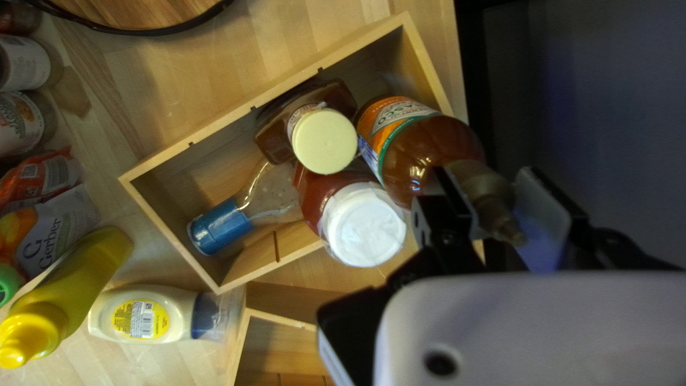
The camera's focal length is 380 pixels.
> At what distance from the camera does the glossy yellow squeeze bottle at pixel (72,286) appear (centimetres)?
30.6 cm.
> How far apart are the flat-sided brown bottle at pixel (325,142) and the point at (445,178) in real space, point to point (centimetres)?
8.0 cm.
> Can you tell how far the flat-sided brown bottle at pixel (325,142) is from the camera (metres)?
0.201 m.
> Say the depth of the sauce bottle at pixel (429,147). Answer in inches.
7.3 in.
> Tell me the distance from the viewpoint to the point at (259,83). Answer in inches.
15.2 in.
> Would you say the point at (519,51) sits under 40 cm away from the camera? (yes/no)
No.
